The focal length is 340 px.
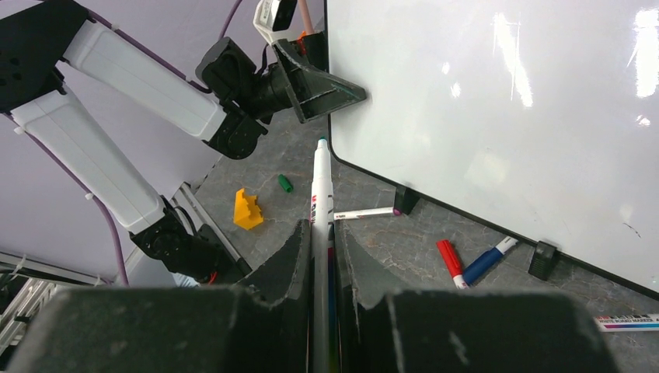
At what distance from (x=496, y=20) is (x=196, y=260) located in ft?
1.61

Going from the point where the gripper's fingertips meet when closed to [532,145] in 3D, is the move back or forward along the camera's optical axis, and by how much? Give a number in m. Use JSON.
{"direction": "forward", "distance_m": 0.107}

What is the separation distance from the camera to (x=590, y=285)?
0.862 ft

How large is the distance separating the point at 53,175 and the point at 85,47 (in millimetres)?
436

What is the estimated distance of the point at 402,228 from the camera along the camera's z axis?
0.39 metres

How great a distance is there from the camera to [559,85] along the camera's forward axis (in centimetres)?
23.1

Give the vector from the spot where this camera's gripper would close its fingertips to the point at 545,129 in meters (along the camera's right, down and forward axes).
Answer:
(0.162, -0.060, 0.097)

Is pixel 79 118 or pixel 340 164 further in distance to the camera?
pixel 340 164

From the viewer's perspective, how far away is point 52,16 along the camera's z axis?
324 millimetres

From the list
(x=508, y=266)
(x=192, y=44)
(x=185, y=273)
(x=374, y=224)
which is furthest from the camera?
(x=192, y=44)

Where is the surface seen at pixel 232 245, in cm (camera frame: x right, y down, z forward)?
(-16.3, 9.8, 57.6)

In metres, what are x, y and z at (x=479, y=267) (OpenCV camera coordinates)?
(0.140, 0.074, 0.309)

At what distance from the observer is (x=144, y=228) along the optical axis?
0.46 metres

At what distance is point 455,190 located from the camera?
328mm

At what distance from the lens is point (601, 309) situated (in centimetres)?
25.2

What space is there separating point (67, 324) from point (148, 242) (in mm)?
490

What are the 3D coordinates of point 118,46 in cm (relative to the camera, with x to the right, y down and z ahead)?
(-23.4, -15.8, 37.1)

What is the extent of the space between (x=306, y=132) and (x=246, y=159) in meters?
0.16

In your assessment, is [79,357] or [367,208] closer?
[79,357]

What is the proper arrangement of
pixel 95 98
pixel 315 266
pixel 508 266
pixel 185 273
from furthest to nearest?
pixel 95 98, pixel 185 273, pixel 508 266, pixel 315 266

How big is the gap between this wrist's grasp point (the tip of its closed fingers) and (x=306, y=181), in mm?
388

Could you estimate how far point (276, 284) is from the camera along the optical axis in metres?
0.08

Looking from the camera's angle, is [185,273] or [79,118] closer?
[79,118]

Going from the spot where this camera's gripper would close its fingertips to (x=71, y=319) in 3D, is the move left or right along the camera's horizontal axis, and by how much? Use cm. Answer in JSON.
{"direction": "left", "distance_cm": 2.3}

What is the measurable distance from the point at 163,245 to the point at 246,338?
0.49m

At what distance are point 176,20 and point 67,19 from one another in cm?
39.1

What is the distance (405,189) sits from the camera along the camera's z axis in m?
0.37
